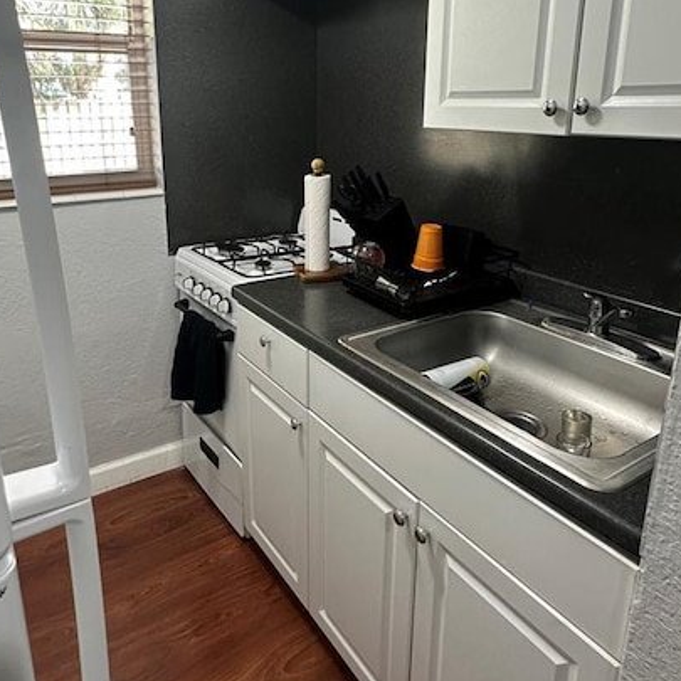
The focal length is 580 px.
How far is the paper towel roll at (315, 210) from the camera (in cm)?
179.8
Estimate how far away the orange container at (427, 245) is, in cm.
162.8
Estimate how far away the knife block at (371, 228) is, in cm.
178.7
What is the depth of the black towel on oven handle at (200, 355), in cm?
195.1
